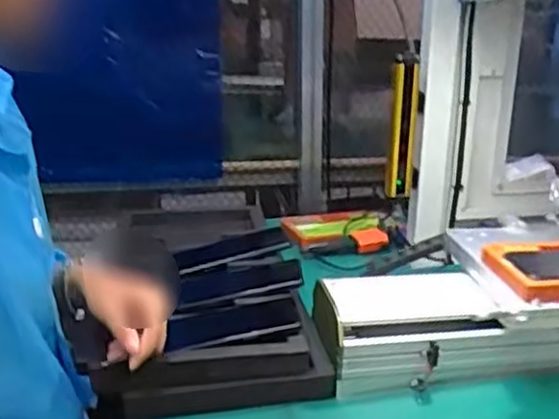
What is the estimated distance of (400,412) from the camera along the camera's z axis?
30.32 inches

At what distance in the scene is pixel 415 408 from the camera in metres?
0.779

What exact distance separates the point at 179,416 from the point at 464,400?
30.2cm

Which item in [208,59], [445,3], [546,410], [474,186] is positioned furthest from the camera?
[208,59]

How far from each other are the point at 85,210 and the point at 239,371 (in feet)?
2.738

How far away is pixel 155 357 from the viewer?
75.2 centimetres

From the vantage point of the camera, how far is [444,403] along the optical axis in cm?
79.0

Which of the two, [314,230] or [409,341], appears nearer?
[409,341]

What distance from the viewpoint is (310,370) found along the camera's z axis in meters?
0.788

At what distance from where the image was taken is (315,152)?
1.492m

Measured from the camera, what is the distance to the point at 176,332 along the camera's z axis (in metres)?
0.846

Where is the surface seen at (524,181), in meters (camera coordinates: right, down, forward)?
(0.383, -0.045, 1.145)

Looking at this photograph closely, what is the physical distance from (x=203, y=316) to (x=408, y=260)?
0.290 metres

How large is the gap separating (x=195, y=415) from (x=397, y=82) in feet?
1.621

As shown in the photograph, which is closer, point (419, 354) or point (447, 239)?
point (419, 354)

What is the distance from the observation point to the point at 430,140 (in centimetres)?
106.1

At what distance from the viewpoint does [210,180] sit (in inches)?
61.70

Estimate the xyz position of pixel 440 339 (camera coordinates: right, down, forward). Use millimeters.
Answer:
(175, 142, 800)

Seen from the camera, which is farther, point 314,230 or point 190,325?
point 314,230

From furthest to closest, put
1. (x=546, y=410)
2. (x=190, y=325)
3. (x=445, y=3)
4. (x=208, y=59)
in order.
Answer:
(x=208, y=59), (x=445, y=3), (x=190, y=325), (x=546, y=410)

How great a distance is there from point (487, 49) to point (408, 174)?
8.00 inches

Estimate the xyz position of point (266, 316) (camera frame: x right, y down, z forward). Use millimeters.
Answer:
(-14, 119, 833)

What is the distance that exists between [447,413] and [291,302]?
218 mm
